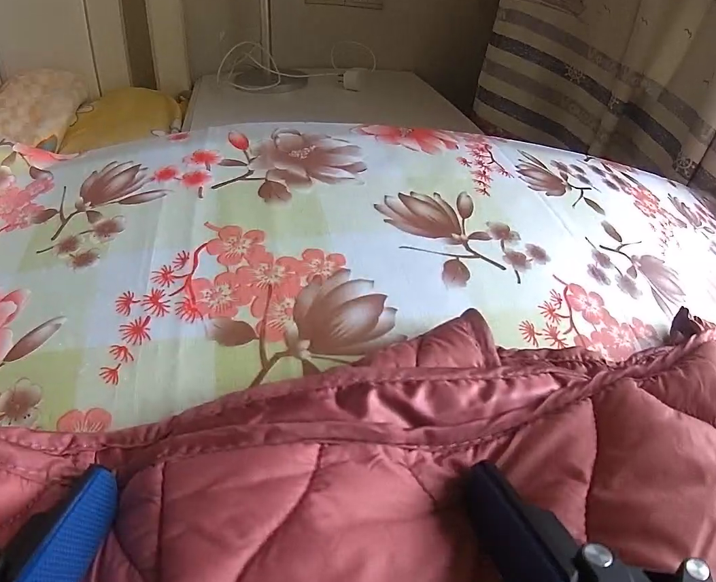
d_depth(the bed located at (x=224, y=230), pixel (x=448, y=444)) (centimetres): 9.5
pixel of the white nightstand: (x=327, y=102)
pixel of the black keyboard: Not in this picture
quilted pink jacket visible: Yes
